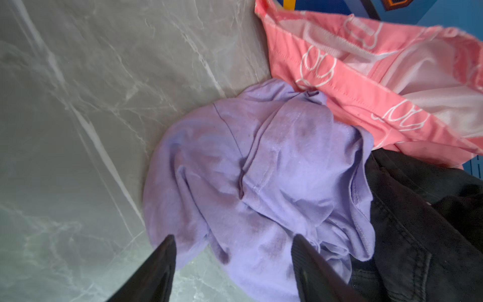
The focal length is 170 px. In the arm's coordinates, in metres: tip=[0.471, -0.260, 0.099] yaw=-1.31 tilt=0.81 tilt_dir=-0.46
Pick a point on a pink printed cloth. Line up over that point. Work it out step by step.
Pink printed cloth: at (398, 76)
Going straight down, the gripper lands at: (200, 223)
Offset right in the picture ≈ 0.185 m
Offset up in the picture ≈ 0.133 m
Picture right, in the arm's axes = (cos(yaw), sin(yaw)) = (cos(-1.31), sin(-1.31)) = (0.258, -0.966)
Picture up, in the arm's axes = (-sin(yaw), cos(yaw)) = (0.966, 0.258)
Move = offset right · picture right + offset up · picture up = 0.185 · (0.258, -0.966) + 0.133 · (0.966, 0.258) = (0.176, -0.144) m
Target = tip + move = (0.471, -0.260) + (0.176, -0.144) = (0.647, -0.404) m
Distance to move = √(0.176² + (-0.144)²) = 0.227 m
Lined up to begin with (within 0.02 m)? 0.227 ≥ 0.02, so no
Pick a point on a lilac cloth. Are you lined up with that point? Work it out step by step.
Lilac cloth: at (255, 174)
Going straight down, the gripper lands at: (200, 223)
Offset right in the picture ≈ 0.052 m
Offset up in the picture ≈ 0.035 m
Picture right, in the arm's axes = (cos(yaw), sin(yaw)) = (cos(-1.31), sin(-1.31)) = (0.258, -0.966)
Picture up, in the arm's axes = (-sin(yaw), cos(yaw)) = (0.966, 0.258)
Move = offset right · picture right + offset up · picture up = 0.052 · (0.258, -0.966) + 0.035 · (0.966, 0.258) = (0.047, -0.041) m
Target = tip + move = (0.471, -0.260) + (0.047, -0.041) = (0.518, -0.301) m
Distance to move = √(0.047² + (-0.041)²) = 0.062 m
Lined up (within 0.02 m)? 0.062 ≥ 0.02, so no
